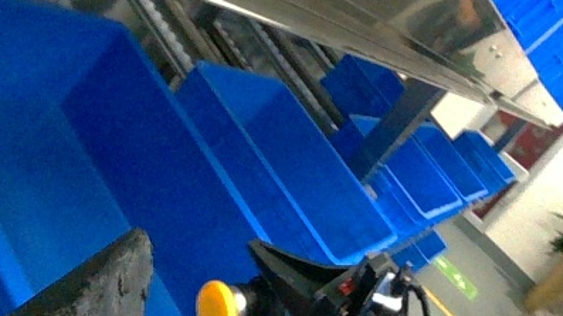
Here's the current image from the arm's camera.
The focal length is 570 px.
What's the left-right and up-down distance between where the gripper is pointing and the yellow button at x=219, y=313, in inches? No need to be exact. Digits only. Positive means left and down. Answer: (3, 8)
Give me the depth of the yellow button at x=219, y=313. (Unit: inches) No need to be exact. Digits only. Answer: 14
